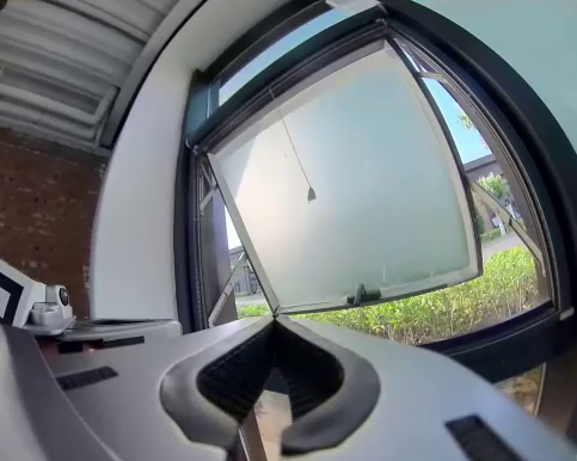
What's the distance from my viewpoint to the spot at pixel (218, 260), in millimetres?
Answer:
661 millimetres.
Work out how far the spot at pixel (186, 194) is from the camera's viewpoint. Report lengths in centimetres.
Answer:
61.7 centimetres.
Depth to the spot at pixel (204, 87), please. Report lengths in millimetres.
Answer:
890 millimetres.
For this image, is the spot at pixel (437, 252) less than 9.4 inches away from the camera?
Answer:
Nope.
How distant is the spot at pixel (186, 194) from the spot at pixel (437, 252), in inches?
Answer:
35.4 inches.
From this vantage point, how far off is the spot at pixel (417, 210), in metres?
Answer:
0.497 metres.
